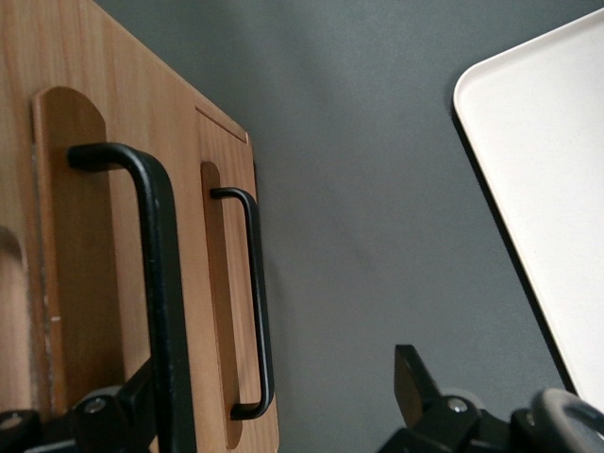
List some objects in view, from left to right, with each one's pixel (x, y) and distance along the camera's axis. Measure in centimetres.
1. wooden cabinet: [142, 105], 18.8 cm
2. white tray: [530, 114], 34.6 cm

